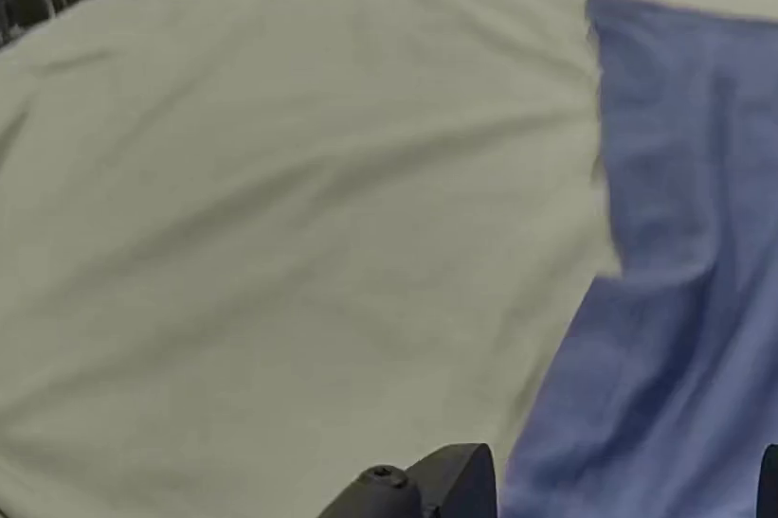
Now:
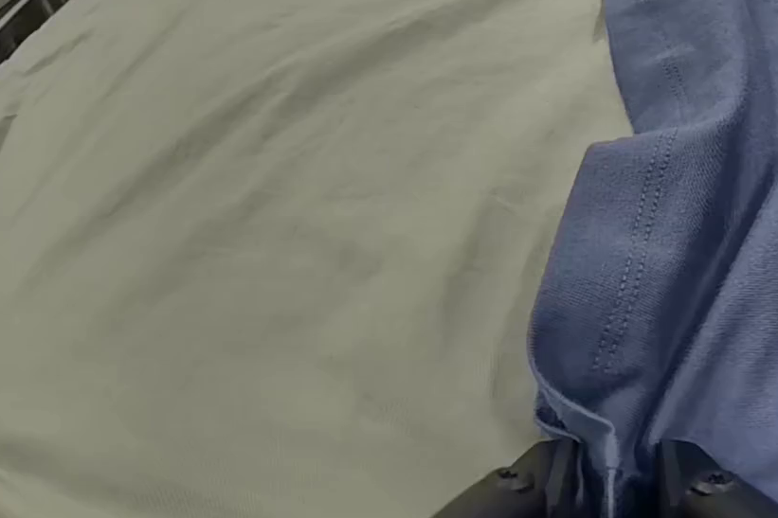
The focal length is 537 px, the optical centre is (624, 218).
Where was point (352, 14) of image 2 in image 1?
[375, 113]
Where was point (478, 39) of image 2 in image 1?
[490, 165]
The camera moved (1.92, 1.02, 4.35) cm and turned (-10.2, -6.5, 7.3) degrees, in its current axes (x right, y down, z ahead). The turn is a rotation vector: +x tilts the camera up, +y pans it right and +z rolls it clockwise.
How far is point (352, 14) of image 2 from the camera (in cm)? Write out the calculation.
Match in image 1: (375, 113)
Lens distortion: too large to triangulate
Estimated depth ≈ 23.8 cm
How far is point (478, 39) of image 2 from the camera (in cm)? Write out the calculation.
Match in image 1: (490, 165)
Lens distortion: too large to triangulate
Estimated depth ≈ 21.5 cm
